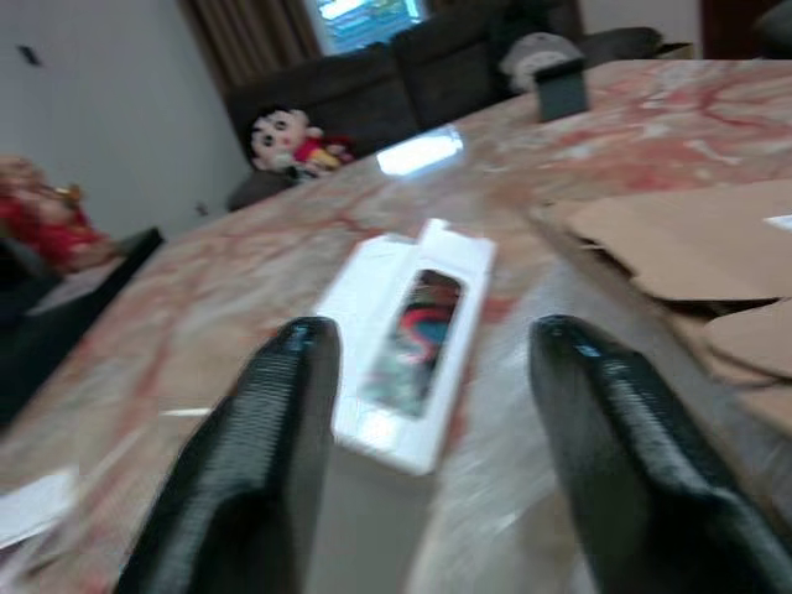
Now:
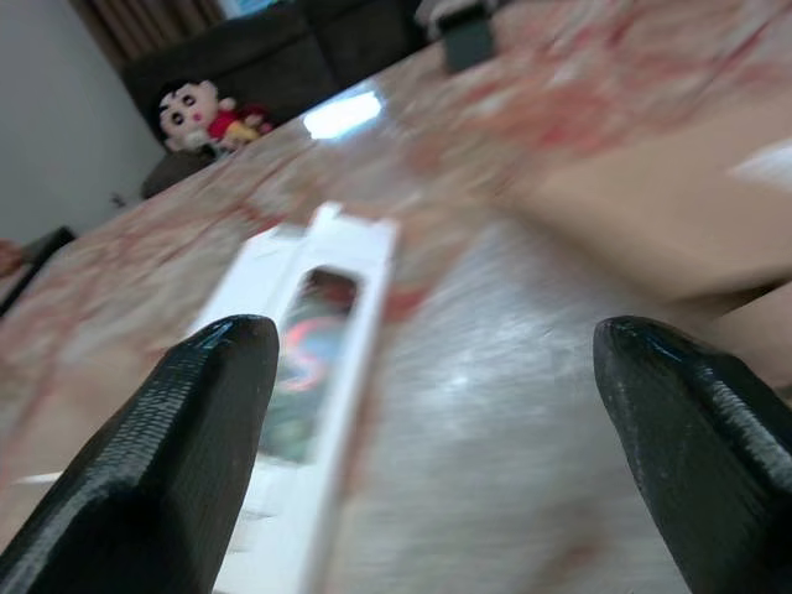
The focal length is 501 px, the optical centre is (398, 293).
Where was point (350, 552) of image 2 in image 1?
[458, 488]
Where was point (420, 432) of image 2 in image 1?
[518, 406]
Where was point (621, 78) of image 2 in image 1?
[711, 137]
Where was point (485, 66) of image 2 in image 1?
[575, 117]
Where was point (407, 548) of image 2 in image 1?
[509, 489]
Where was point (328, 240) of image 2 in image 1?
[436, 249]
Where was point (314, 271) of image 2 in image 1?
[426, 271]
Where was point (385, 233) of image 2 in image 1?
[484, 250]
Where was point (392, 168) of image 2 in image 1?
[487, 198]
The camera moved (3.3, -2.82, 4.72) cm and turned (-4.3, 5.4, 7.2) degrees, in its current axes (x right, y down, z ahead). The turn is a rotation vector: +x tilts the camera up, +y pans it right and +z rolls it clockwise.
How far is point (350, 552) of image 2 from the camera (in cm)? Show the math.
Same point in image 1: (458, 488)
Lens distortion: small
Without the rotation = (458, 488) rotated by (4.3, -5.4, -7.2) degrees = (430, 439)
Disparity in y = 439 − 552 = -113 px
Pixels from centre = 439 − 293 = 146 px
Depth = (focal length × move down − pixels from centre × move ahead) / disparity = (501 × (-2.82) − 146 × 4.72) / (-113) = (-1412.82 − 689.12) / (-113) = -2101.94 / (-113) = 18.6 cm
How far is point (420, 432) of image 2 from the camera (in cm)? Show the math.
Same point in image 1: (518, 406)
Lens distortion: small
Without the rotation = (518, 406) rotated by (4.3, -5.4, -7.2) degrees = (478, 353)
Disparity in y = 353 − 432 = -79 px
Pixels from centre = 353 − 293 = 60 px
Depth = (focal length × move down − pixels from centre × move ahead) / disparity = (501 × (-2.82) − 60 × 4.72) / (-79) = (-1412.82 − 283.2) / (-79) = -1696.02 / (-79) = 21.5 cm
